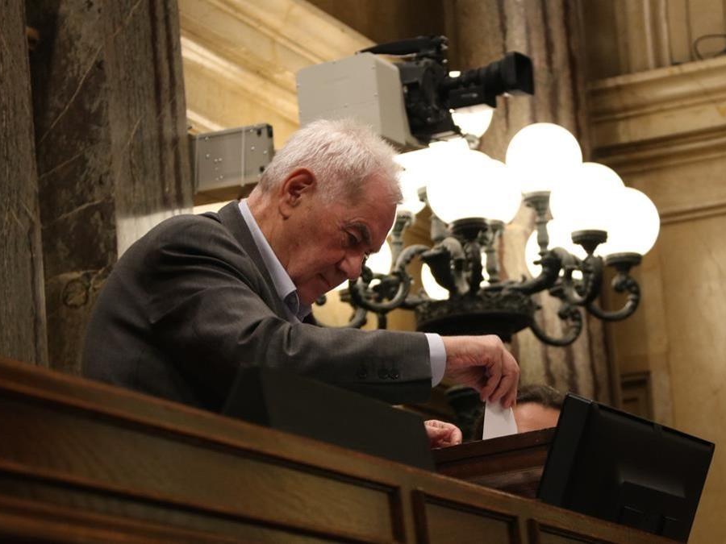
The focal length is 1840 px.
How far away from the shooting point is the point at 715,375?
939 cm

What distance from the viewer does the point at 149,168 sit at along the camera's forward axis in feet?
19.2

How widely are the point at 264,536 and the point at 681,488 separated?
1534 millimetres

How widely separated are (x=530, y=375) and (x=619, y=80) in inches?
77.7

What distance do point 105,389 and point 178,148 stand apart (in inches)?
148

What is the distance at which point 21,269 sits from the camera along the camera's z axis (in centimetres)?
505

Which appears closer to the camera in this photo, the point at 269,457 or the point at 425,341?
the point at 269,457

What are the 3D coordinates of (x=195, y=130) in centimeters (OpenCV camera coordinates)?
(-72, -61, 796)

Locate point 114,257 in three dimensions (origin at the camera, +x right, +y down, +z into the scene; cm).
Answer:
(-76, -4, 567)

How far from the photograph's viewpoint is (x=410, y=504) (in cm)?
276

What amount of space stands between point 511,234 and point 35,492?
6652 mm

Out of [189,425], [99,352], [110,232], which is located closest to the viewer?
[189,425]

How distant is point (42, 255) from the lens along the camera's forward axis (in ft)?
18.1

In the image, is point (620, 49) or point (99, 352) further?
point (620, 49)

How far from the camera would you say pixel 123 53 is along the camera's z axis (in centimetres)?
591

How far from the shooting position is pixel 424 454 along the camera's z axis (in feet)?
9.61

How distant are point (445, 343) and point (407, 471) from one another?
30.6 inches

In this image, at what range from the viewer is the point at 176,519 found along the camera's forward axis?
7.59ft

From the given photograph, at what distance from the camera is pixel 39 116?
19.4 feet

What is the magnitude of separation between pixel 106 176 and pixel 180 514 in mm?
3521

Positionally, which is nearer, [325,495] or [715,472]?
[325,495]

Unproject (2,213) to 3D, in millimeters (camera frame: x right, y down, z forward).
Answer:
(-980, -160, 5016)

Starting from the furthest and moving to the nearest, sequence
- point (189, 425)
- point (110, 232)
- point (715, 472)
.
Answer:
point (715, 472)
point (110, 232)
point (189, 425)
